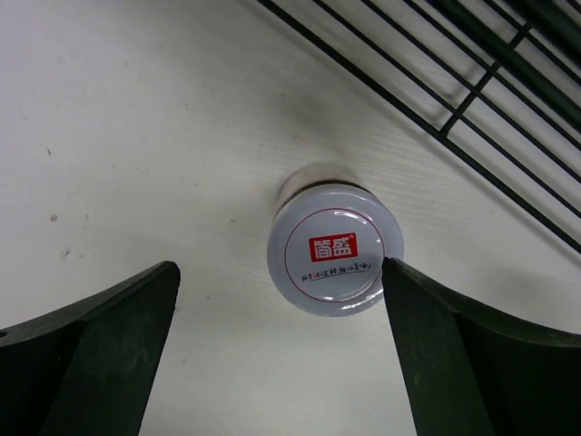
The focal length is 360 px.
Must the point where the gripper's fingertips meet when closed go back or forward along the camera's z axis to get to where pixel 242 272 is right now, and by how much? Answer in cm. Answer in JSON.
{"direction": "forward", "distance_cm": 11.5}

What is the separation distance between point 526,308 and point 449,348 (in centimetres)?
23.4

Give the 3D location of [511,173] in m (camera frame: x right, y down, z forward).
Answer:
(0.150, -0.032, 0.243)

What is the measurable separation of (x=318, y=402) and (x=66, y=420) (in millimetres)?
251

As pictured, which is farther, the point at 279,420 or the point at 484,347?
the point at 279,420

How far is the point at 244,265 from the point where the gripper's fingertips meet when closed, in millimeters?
118

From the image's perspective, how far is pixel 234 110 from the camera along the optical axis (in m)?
0.235

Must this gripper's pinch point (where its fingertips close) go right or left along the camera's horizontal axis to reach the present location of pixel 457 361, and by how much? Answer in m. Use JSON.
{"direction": "right", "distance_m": 0.043}

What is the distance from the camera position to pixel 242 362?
0.284 metres

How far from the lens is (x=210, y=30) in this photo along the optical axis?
0.222m

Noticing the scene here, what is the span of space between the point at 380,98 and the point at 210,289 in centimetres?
18.0

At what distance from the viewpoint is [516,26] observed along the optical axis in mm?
213

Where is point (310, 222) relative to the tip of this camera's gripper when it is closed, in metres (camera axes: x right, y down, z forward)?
(0.013, -0.018, 0.006)

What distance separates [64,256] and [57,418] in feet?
0.731

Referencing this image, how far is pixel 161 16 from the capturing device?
22.0 cm

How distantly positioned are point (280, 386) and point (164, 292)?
193 mm

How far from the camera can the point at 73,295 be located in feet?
0.884

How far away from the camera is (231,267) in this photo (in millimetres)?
263

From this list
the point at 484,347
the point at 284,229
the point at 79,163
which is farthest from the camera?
the point at 79,163

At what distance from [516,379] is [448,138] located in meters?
0.204

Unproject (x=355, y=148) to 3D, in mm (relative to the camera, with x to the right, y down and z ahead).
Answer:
(42, -48, 240)

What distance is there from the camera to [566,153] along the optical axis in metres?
0.239

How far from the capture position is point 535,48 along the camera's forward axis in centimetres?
22.0

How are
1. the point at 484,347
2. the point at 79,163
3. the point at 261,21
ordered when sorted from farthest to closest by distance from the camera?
the point at 79,163 → the point at 261,21 → the point at 484,347

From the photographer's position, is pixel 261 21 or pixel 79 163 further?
pixel 79 163

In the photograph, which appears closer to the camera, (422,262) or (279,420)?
(422,262)

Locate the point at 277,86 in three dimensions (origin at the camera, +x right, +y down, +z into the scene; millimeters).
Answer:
(-10, -86, 231)
